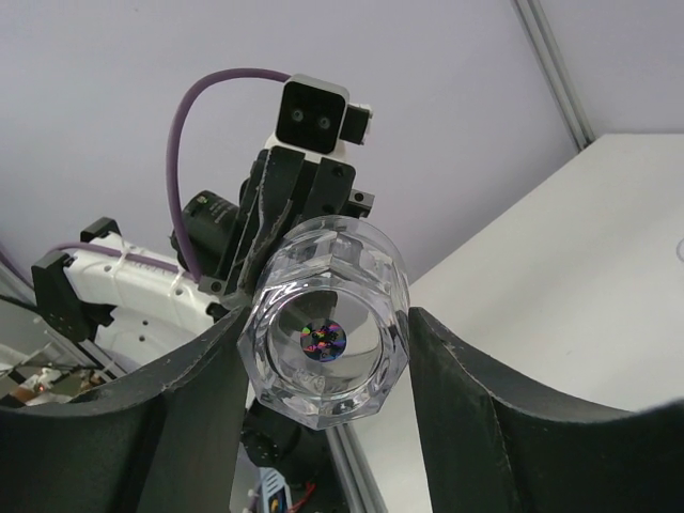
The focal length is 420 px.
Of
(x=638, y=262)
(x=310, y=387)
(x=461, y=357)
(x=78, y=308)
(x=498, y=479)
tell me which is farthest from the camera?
(x=638, y=262)

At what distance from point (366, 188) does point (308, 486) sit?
1.695 ft

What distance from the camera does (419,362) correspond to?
0.416 ft

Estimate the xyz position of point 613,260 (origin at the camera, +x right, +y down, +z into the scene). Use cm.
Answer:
(36.2, 0.0, 55.2)

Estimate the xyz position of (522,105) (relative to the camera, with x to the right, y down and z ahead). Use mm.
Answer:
(361, -311, 834)

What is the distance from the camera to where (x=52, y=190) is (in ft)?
2.250

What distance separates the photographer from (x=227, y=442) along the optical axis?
0.107 meters

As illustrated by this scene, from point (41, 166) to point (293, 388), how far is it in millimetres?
751

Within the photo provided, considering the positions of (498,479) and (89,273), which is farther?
(89,273)

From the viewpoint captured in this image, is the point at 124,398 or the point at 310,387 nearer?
the point at 124,398

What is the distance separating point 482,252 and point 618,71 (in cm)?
38.8

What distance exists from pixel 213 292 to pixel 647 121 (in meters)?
0.830

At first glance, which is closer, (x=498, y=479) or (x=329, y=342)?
(x=498, y=479)

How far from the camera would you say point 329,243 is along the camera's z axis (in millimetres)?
141

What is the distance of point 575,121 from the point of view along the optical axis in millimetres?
854

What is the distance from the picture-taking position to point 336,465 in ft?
1.788

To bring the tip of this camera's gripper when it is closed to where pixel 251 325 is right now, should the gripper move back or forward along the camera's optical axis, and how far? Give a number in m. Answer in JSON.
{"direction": "back", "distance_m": 0.028}

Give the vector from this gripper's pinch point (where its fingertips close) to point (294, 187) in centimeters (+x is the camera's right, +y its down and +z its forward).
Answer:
(-2.3, -6.1, 8.6)

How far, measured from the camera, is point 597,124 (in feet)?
2.732

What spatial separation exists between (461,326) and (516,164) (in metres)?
0.422

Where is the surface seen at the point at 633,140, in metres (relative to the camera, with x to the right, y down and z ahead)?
(0.529, -0.217, 0.751)

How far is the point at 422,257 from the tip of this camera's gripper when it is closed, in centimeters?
74.5

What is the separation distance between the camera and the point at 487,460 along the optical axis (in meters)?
0.070

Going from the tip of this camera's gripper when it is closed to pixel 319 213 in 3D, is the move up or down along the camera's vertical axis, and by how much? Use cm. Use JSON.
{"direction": "up", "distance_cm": 4.6}

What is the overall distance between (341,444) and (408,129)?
22.16 inches

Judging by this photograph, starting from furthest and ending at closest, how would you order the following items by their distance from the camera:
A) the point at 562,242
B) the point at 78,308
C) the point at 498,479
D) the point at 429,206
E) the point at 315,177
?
the point at 429,206
the point at 562,242
the point at 78,308
the point at 315,177
the point at 498,479

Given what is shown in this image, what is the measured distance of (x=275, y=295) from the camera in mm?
120
